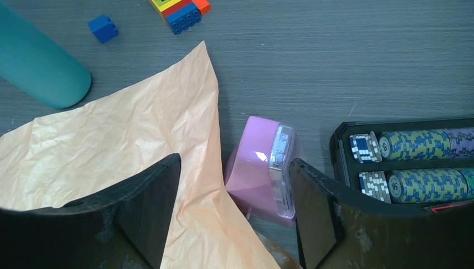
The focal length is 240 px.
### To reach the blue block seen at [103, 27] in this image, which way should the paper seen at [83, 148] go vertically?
up

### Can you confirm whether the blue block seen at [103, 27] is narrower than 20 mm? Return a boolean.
False

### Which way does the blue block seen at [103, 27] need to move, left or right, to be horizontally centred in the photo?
right

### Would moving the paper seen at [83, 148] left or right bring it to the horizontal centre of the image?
right

